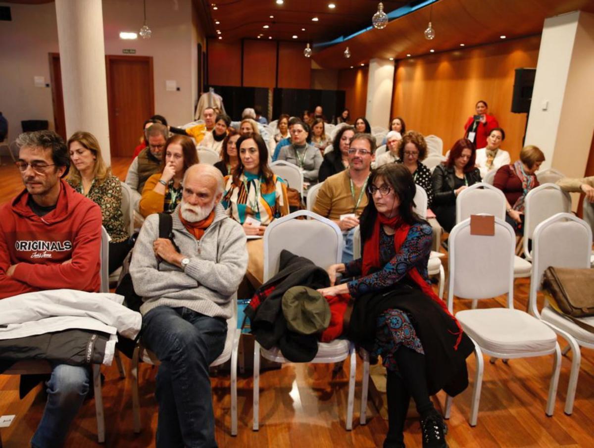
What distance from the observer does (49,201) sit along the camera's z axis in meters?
2.16

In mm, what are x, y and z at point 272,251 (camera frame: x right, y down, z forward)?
(-138, 156, 2604)

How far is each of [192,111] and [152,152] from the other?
739 centimetres

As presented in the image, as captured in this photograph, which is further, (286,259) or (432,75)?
(432,75)

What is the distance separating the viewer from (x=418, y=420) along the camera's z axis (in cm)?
241

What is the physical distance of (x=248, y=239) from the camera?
304 centimetres

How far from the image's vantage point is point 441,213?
14.1ft

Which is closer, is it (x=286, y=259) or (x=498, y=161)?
(x=286, y=259)

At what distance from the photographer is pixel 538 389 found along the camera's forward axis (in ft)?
8.89

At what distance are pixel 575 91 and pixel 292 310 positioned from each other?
222 inches

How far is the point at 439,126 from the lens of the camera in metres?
11.3

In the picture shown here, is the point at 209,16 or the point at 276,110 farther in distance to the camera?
the point at 276,110

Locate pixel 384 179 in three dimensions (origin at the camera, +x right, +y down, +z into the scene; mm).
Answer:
(428, -215, 2252)

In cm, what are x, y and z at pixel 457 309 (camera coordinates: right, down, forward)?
(129, 68, 370)

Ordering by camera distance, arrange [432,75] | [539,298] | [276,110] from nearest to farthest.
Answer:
1. [539,298]
2. [432,75]
3. [276,110]

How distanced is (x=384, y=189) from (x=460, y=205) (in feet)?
5.65

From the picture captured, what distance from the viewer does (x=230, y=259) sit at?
2268 mm

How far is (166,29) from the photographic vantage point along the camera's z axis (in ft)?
33.3

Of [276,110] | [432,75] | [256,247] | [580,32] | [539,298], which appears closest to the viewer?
[256,247]

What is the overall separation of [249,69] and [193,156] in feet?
51.6

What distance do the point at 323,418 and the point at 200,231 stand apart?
116 centimetres

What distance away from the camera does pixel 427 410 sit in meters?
2.04

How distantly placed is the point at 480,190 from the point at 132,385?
9.69 feet
